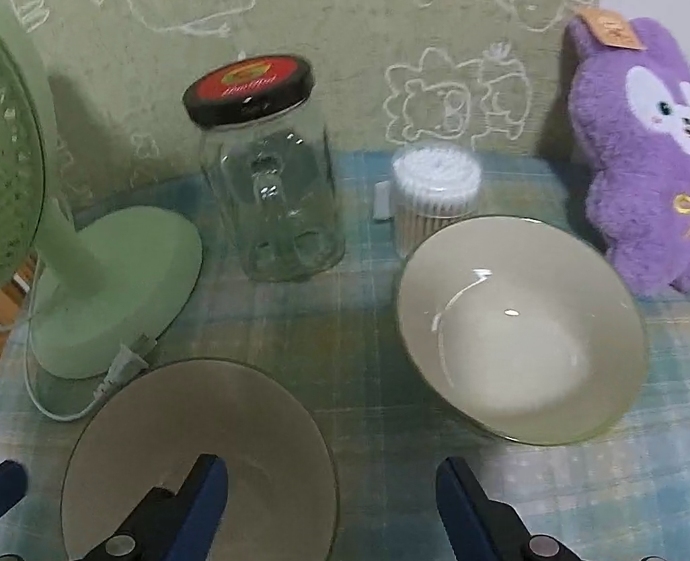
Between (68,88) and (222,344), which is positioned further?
(68,88)

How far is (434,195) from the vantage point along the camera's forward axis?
0.231m

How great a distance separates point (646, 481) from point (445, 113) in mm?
313

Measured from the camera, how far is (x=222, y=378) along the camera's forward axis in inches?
6.70

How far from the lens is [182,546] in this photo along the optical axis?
0.225ft

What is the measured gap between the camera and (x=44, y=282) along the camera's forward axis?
0.298 m

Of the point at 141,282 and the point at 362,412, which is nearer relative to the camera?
the point at 362,412

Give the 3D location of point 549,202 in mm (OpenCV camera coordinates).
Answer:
(173, -72, 320)

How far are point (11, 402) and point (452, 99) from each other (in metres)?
0.443

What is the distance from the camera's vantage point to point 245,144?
0.202 m

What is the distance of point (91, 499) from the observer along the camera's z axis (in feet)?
0.464

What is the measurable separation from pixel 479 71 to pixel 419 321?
0.236m

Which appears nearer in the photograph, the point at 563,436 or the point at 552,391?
the point at 563,436

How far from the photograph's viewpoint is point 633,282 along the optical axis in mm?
244

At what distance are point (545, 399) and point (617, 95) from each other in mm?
210

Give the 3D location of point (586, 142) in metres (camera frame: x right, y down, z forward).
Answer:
(0.175, -0.109, 0.257)

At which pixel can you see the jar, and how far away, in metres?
[270, 187], 0.212 metres

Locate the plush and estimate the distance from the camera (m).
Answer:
(657, 160), 0.212 m

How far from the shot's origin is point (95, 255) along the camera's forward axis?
28.5 cm
